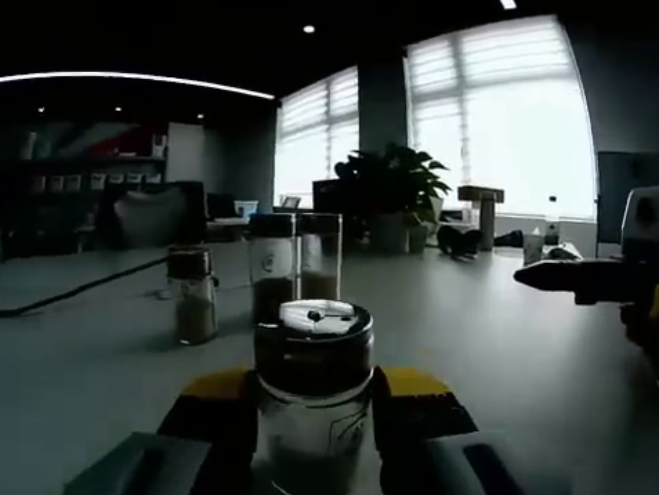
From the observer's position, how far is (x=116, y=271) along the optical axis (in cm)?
50.8

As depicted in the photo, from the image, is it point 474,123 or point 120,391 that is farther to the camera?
point 474,123

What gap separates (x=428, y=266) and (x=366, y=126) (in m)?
2.58

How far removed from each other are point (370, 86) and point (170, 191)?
258.8 centimetres

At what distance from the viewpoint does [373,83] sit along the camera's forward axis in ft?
9.10

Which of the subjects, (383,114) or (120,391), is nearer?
(120,391)

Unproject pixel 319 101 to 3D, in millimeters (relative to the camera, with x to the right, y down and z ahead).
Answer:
(-114, -1907, 3477)

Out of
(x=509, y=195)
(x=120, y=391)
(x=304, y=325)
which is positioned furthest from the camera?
(x=509, y=195)

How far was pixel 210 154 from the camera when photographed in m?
4.78

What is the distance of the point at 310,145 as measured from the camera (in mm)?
3664

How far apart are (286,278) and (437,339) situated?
174mm

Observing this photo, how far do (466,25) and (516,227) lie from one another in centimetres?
188.1

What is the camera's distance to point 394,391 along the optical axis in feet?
0.26

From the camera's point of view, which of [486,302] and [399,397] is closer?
[399,397]

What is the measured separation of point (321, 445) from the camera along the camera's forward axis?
0.09 m

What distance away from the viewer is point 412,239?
0.90 m

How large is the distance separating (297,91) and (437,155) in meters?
2.36

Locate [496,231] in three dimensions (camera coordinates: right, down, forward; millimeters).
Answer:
(1337, -121, 2049)

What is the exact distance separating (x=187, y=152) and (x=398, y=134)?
146.47 inches

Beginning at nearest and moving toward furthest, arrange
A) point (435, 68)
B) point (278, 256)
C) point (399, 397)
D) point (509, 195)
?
point (399, 397) → point (278, 256) → point (509, 195) → point (435, 68)

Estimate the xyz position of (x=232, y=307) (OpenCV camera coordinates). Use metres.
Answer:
(-0.126, 0.079, 0.360)

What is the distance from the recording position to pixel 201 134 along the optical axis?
4.64 meters

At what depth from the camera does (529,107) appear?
1.69 metres
